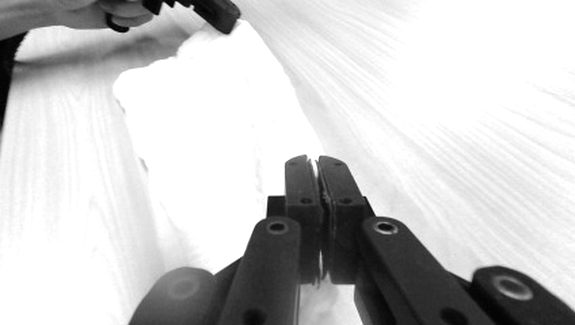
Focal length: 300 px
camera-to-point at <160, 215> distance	19.7cm
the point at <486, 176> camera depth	18.4cm
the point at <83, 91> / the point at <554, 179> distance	40.6cm
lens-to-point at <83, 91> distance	30.7cm
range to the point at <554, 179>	17.8cm
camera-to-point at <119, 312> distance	16.2cm
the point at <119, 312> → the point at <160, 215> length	5.9cm
